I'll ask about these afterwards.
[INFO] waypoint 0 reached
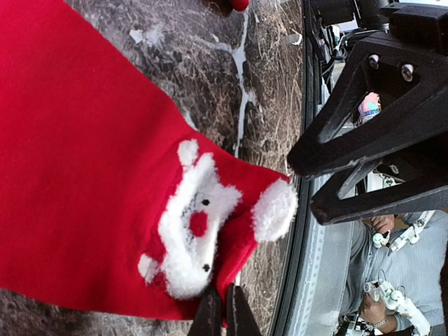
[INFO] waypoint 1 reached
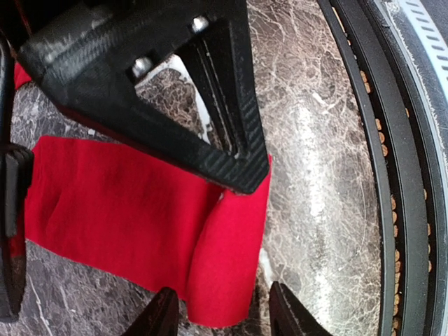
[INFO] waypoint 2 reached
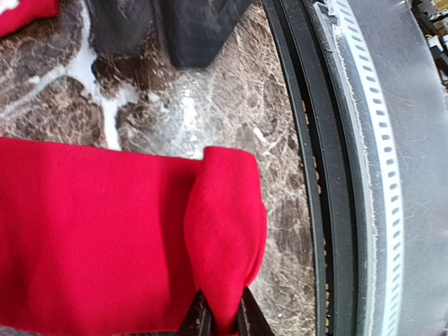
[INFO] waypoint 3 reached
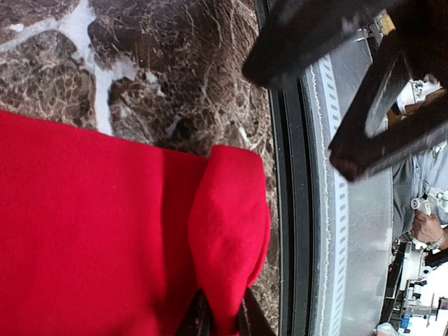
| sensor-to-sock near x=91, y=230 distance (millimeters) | 66 |
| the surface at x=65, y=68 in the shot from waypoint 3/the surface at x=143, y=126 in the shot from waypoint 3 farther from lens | surface at x=143, y=126 in the shot from waypoint 3 |
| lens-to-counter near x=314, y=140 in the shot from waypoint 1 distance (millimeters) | 130 |
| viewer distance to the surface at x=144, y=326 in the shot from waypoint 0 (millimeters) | 80 |
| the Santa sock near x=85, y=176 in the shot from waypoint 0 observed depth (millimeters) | 63 |
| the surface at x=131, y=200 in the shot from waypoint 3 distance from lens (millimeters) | 77 |
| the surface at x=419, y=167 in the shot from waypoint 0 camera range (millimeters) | 89 |
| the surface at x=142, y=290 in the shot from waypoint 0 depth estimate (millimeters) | 77 |
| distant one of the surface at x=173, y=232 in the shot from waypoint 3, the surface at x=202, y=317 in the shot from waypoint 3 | surface at x=173, y=232 in the shot from waypoint 3 |
